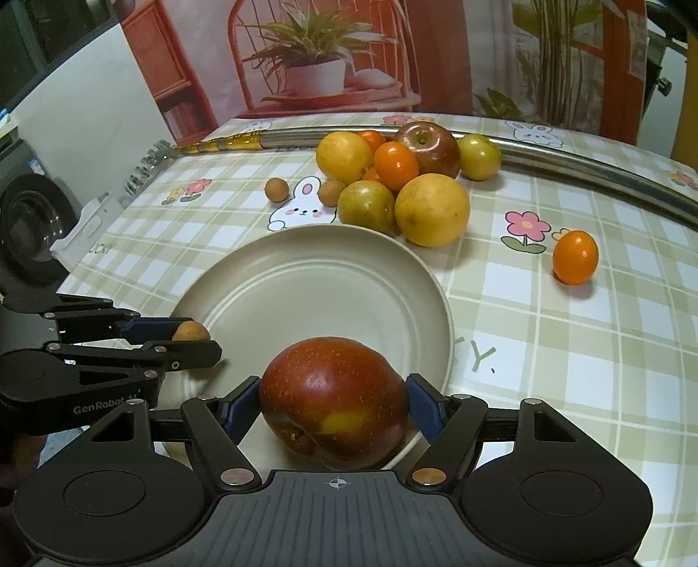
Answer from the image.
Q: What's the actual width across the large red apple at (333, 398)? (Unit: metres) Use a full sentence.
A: In reality, the large red apple at (333, 398) is 0.060 m wide.
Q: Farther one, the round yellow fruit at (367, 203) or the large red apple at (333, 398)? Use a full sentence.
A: Comparing how far the round yellow fruit at (367, 203) and the large red apple at (333, 398) are from the camera, the farther is the round yellow fruit.
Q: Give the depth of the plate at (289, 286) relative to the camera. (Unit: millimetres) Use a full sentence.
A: The distance from the camera to the plate at (289, 286) is 244 mm.
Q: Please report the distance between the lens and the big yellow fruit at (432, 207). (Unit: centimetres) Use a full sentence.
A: The big yellow fruit at (432, 207) has a depth from the camera of 20.8 cm.
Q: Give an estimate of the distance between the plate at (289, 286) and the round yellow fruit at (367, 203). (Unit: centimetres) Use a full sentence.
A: The distance from the plate at (289, 286) to the round yellow fruit at (367, 203) is 8.5 cm.
